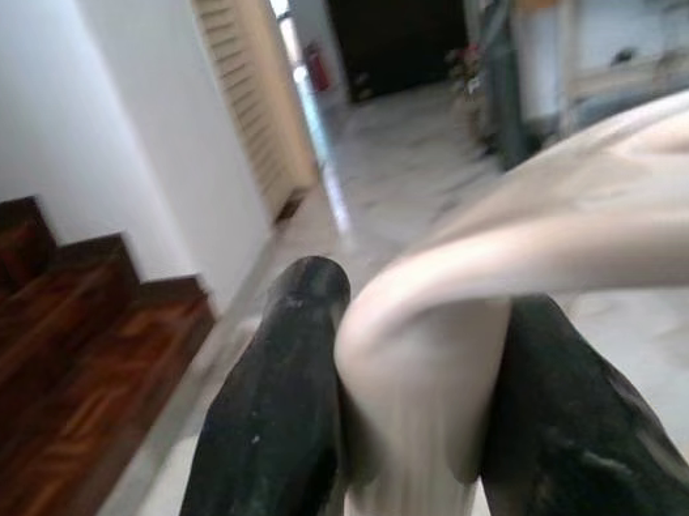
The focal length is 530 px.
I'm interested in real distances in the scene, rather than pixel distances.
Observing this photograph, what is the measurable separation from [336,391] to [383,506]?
0.97 inches

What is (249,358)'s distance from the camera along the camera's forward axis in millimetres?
65

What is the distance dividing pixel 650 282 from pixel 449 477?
0.037 meters

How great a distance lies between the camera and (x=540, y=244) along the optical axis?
0.223 ft

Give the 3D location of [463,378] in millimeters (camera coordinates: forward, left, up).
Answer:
(62, -14, -14)

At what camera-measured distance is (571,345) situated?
0.066 meters

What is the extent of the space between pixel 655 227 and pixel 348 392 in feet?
0.133

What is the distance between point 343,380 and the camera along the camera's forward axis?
2.52 inches

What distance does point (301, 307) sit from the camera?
0.233 feet

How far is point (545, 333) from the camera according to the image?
2.61 inches

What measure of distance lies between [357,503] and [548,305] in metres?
0.039

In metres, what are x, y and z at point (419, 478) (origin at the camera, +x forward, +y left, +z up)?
(0.072, -0.010, -0.030)

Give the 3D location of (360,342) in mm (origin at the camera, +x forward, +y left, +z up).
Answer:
(62, -2, -10)

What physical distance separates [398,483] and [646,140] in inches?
2.13

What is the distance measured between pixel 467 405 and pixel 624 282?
0.086 ft

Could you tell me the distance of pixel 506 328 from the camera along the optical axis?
0.064m

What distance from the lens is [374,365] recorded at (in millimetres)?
62

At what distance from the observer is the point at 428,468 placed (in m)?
0.071
